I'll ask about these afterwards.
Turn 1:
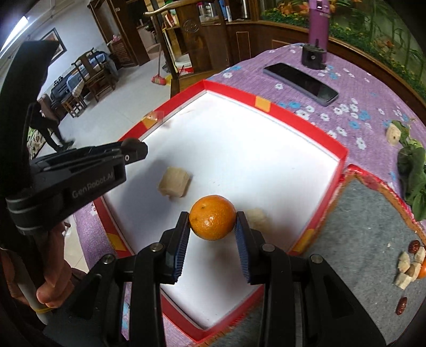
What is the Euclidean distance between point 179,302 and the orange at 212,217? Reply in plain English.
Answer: About 0.11 meters apart.
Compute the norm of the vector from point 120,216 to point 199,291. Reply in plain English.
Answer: 0.13 meters
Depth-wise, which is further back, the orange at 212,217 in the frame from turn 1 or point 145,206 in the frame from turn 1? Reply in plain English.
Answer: That's point 145,206 in the frame from turn 1.
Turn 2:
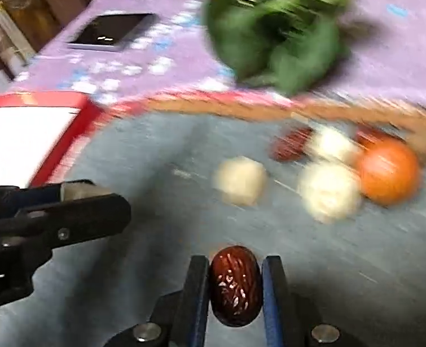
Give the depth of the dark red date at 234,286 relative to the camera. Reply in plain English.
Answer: 0.11 meters or so.
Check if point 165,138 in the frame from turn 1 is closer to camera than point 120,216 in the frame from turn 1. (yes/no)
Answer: no
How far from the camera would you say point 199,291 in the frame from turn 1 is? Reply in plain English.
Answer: Estimated at 0.13 meters.
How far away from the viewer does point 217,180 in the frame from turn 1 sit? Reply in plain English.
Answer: It's 0.18 meters away.
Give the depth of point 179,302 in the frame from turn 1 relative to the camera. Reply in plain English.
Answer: Close to 0.13 meters.
